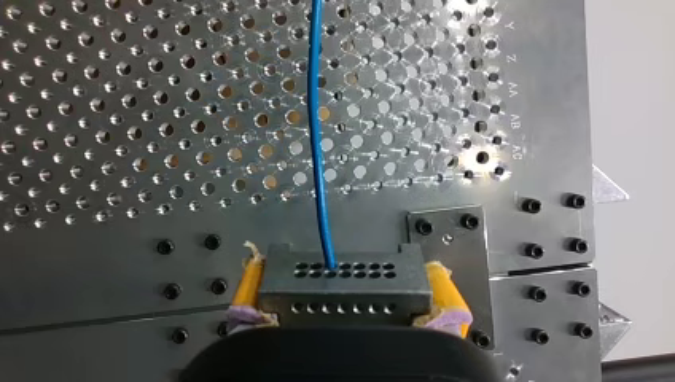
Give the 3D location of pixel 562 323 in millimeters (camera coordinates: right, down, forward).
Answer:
(152, 81, 328)

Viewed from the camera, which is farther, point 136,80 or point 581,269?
point 581,269

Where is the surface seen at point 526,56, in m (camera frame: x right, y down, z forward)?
(0.119, -0.094, 0.306)

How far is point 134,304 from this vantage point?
0.32 m

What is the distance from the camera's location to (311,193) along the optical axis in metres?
0.31

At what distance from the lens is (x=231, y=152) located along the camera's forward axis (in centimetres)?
30.9

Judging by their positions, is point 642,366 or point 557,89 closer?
point 557,89

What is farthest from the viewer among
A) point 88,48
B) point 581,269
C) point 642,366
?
point 642,366

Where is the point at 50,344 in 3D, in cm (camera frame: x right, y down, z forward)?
(-19.3, 9.3, 32.0)

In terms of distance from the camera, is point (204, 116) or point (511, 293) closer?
point (204, 116)

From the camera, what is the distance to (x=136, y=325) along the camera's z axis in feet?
1.05

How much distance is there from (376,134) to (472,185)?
2.82 inches

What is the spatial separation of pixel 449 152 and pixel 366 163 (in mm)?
54

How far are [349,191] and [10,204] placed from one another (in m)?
0.22

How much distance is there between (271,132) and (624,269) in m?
0.28

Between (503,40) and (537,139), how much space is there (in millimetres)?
67

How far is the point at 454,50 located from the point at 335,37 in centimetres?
7.6

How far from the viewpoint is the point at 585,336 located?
328mm

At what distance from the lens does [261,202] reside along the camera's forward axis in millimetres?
313

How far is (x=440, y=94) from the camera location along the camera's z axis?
308 millimetres

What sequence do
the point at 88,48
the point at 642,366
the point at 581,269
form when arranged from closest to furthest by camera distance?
1. the point at 88,48
2. the point at 581,269
3. the point at 642,366

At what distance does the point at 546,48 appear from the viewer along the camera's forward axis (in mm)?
306

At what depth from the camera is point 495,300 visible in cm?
32.4
